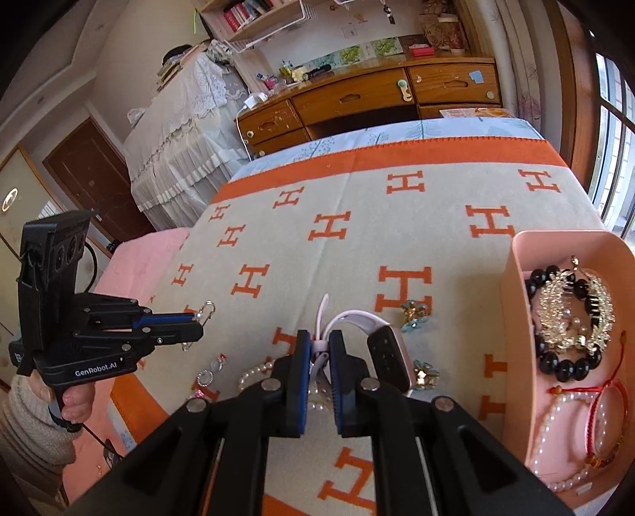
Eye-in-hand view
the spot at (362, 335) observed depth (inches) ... 7
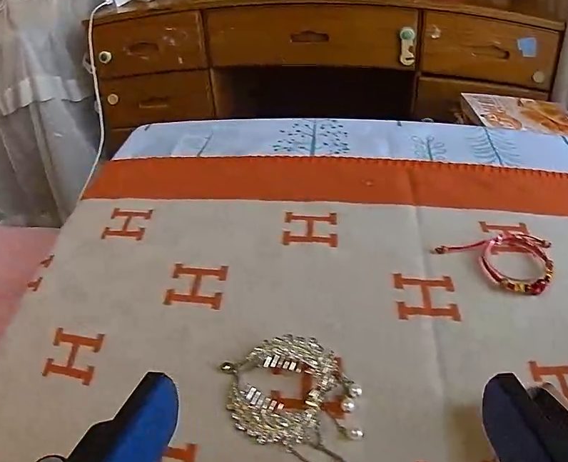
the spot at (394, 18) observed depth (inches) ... 34
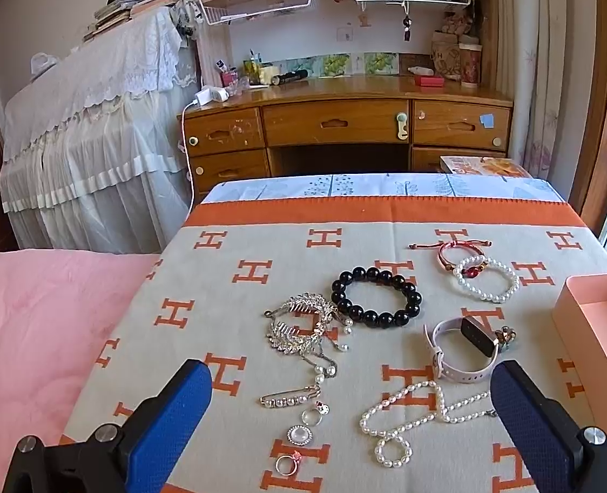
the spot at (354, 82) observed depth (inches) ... 46
